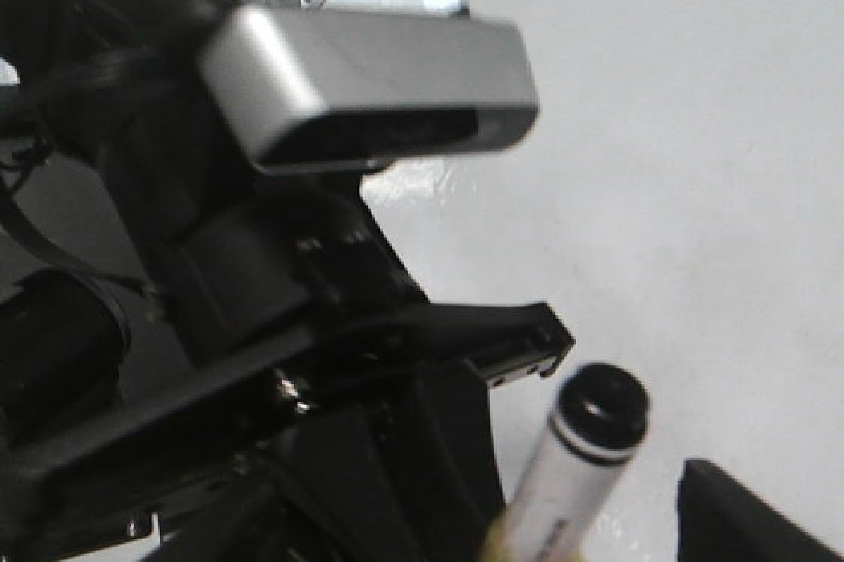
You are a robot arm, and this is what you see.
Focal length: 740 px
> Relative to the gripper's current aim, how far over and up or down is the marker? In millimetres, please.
15 right; 15 up
